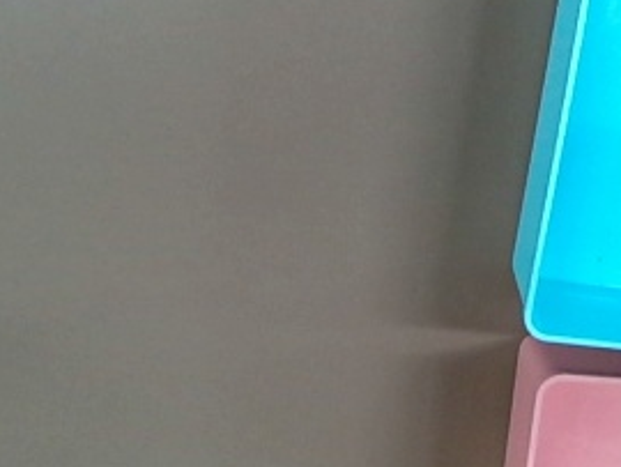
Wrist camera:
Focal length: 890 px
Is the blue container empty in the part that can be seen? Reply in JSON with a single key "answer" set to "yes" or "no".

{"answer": "yes"}

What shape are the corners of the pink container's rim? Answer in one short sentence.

The visible corner of its rim is rounded.

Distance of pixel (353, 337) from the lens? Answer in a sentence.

From the viewpoint of this photo, pixel (353, 337) is 58.4cm away.

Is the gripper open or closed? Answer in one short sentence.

The gripper can't be seen in this photo, so there's no telling whether it's open or closed.

